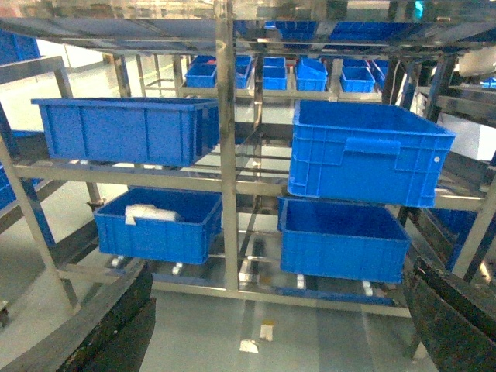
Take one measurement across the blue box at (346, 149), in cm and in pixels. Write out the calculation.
Actual span ≈ 30.3 cm
Edges: (293, 145), (444, 159)
Apparent span = sqrt((444 - 293)^2 + (159 - 145)^2) = 152 px
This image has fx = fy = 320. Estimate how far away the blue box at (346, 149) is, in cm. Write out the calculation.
Distance from the camera = focal length * actual span / apparent span = 320 * 30.3 / 152 = 63.8 cm
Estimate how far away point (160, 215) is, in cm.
109.3
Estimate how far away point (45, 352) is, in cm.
6.3
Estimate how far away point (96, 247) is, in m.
1.285
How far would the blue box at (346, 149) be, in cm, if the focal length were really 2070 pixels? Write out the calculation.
Distance from the camera = focal length * actual span / apparent span = 2070 * 30.3 / 152 = 412.6 cm
